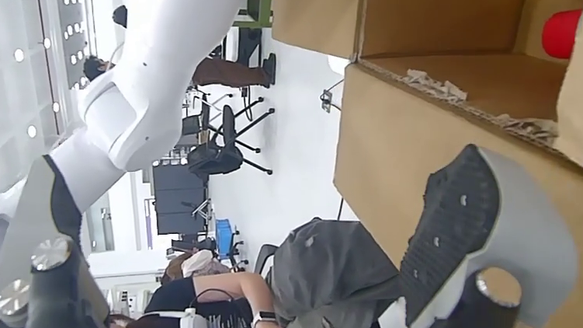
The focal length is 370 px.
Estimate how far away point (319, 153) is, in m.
2.323
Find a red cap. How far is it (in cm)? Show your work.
Pixel: (561, 36)
Edge pixels: (553, 58), (564, 11)
Span in the image = sqrt((564 - 553)^2 + (58 - 11)^2) = 48 px
Real span: about 3.1 cm
Distance = focal length * real span / span in the image = 370 * 3.1 / 48 = 23.9 cm
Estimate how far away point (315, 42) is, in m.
0.369
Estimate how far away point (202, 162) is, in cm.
333.5
